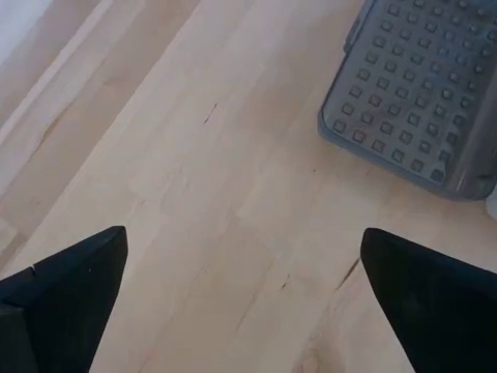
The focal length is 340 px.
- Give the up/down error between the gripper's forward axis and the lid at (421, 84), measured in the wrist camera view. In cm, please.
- Up 4.3 cm.
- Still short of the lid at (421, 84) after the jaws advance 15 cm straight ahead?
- Yes.
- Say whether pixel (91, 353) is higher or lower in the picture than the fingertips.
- Lower.
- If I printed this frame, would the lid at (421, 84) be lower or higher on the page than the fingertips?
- Higher.
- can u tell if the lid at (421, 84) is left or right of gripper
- Right.
